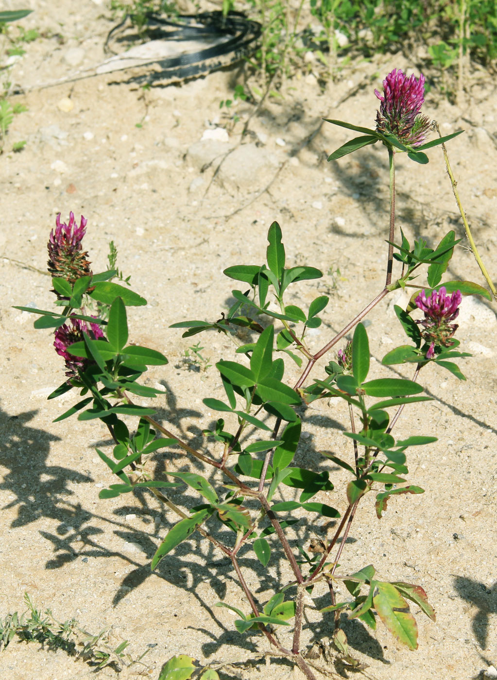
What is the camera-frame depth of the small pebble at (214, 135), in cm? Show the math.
Edges: (202, 134), (229, 136)
Physical size parallel to the image plane ≈ 17.9 cm
Apparent size = √((229 − 202)² + (136 − 134)²) = 27 px
Focal length ≈ 650 px
Depth = focal length × physical size / apparent size = 650 × 17.9 / 27 = 430.9 cm
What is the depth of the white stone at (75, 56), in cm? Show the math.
Edges: (63, 57), (83, 57)
Physical size parallel to the image plane ≈ 15.6 cm
Apparent size = 83 − 63 = 20 px
Depth = focal length × physical size / apparent size = 650 × 15.6 / 20 = 507.0 cm
